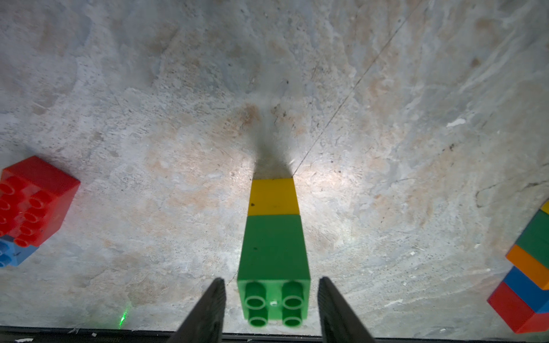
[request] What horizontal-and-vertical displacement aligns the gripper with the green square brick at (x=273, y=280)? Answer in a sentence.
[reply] Along its own axes, the gripper should go toward the green square brick at (x=273, y=280) by 0.1 centimetres right and 1.4 centimetres up.
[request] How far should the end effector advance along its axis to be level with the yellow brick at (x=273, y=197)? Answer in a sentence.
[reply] The remaining forward travel before the fingers are even with the yellow brick at (x=273, y=197) is 4.6 centimetres.
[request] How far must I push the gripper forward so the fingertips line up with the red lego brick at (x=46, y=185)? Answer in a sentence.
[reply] In the gripper's forward direction, the gap from the tips to the red lego brick at (x=46, y=185) measures 5.4 centimetres.
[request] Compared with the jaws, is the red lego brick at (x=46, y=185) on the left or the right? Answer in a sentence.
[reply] Horizontally, the red lego brick at (x=46, y=185) is offset from the gripper to the left.
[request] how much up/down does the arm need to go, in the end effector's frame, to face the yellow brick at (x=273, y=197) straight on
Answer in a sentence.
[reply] According to the wrist camera, the yellow brick at (x=273, y=197) sits relative to the claw's center line at 1.8 centimetres up.
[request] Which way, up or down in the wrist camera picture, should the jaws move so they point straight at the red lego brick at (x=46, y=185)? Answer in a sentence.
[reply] In the wrist camera image, pointing straight at the red lego brick at (x=46, y=185) requires the gripper to move up.
